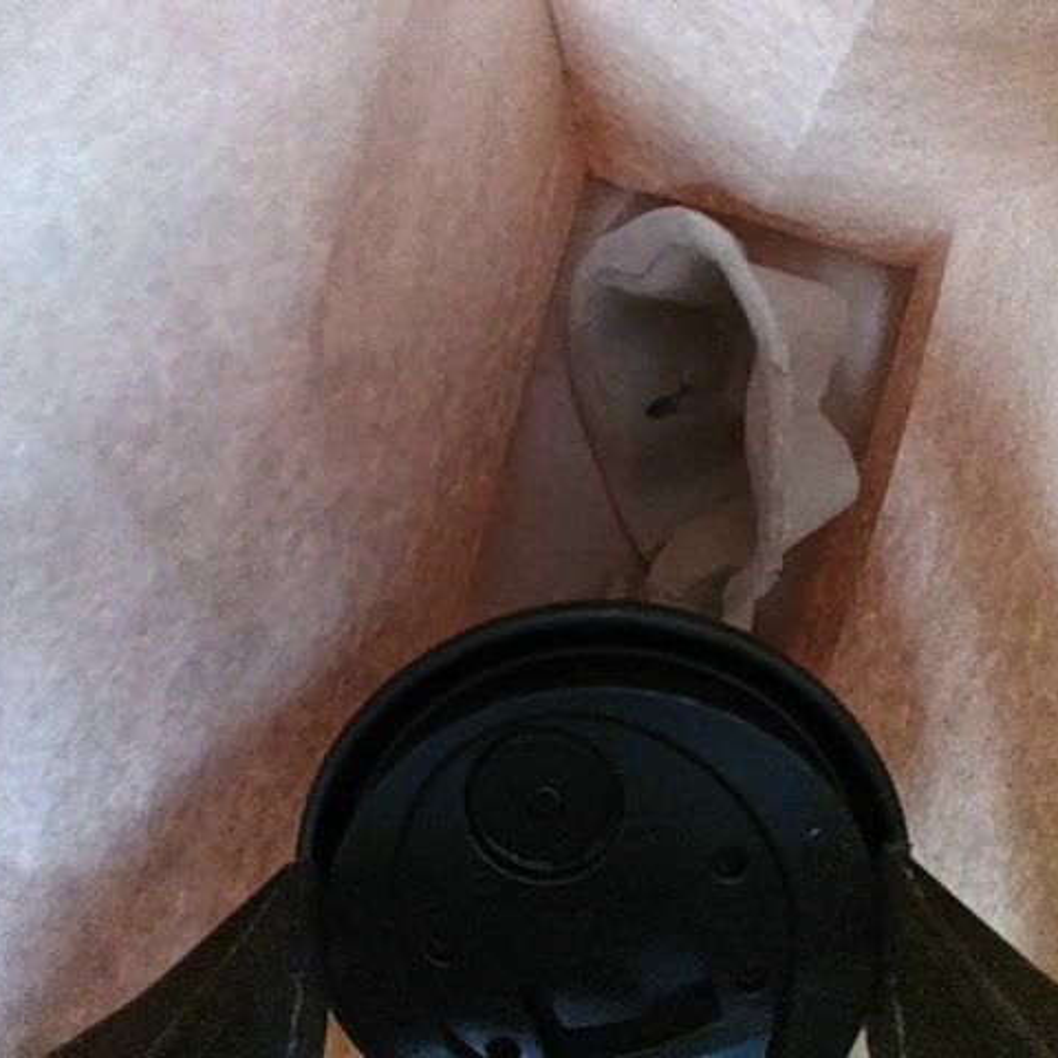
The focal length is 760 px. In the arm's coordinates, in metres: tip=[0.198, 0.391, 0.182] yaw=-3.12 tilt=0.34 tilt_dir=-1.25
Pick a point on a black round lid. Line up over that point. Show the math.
Black round lid: at (594, 836)
Where the gripper would land: (596, 908)
Error right in the picture ≈ 0.000 m
Error up in the picture ≈ 0.013 m
Picture right, in the arm's axes = (cos(yaw), sin(yaw)) = (cos(-3.12), sin(-3.12)) = (-1.000, -0.022)
Picture up, in the arm's axes = (-sin(yaw), cos(yaw)) = (0.022, -1.000)
Move = error right × picture right + error up × picture up = 0.000 × (-1.000, -0.022) + 0.013 × (0.022, -1.000) = (0.000, -0.013) m
Goal = tip + move = (0.198, 0.391) + (0.000, -0.013) = (0.198, 0.378) m
Distance to move = √(0.000² + (-0.013)²) = 0.013 m
Already lined up (within 0.02 m)? 0.013 < 0.02, so yes
